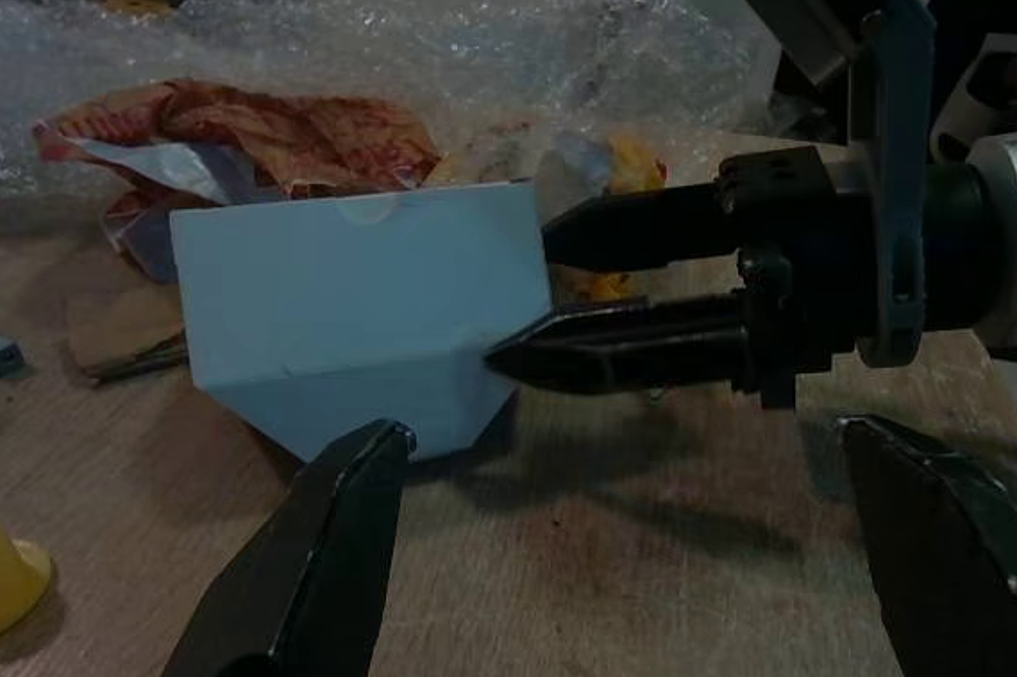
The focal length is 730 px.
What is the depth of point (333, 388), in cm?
19.8
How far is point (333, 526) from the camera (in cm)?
7.8
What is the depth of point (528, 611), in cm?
18.5
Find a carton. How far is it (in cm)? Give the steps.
Pixel: (353, 304)
Endpoints: (188, 345), (548, 312)
Size in pixels = sqrt((548 - 188)**2 + (345 - 312)**2) = 362 px
Actual size ~ 9.5 cm
Distance = focal length * actual size / size in pixels = 730 * 9.5 / 362 = 19.2 cm
